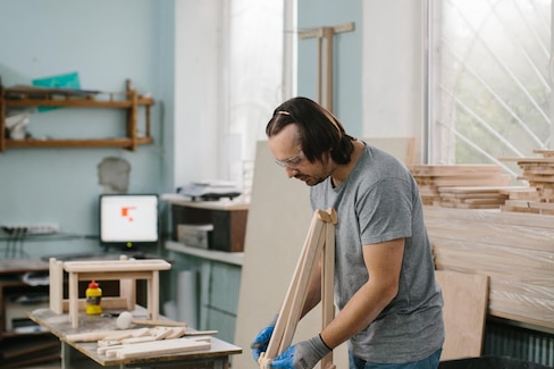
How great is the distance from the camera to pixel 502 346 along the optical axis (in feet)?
11.9

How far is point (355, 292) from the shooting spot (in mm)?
2486

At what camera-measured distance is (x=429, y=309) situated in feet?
7.96

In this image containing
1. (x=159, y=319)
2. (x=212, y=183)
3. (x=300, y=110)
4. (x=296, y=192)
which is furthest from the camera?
(x=212, y=183)

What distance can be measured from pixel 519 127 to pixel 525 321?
3.36 ft

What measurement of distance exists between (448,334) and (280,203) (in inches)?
53.8

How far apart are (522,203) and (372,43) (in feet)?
4.67

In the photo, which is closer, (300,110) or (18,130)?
(300,110)

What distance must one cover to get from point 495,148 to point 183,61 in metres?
2.81

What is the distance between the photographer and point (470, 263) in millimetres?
3578

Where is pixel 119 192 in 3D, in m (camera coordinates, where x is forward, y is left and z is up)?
(6.35, 1.13, -0.06)

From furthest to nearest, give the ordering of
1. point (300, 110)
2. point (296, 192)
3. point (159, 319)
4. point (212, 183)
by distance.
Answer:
point (212, 183) > point (296, 192) > point (159, 319) > point (300, 110)

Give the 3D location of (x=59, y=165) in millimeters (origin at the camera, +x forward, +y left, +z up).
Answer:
(6126, 1510, 134)

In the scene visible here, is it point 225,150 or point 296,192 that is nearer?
point 296,192

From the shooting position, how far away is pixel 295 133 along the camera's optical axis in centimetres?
236

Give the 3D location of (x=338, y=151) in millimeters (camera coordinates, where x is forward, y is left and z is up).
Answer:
(2384, -168, 90)

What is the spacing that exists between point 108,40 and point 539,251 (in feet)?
12.9

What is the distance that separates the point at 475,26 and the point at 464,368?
1.69 m

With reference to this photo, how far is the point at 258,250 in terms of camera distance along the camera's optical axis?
4839mm

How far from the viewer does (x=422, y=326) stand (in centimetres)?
241

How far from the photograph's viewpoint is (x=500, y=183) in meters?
3.95

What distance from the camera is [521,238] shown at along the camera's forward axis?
3333mm

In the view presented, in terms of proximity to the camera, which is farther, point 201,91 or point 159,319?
point 201,91
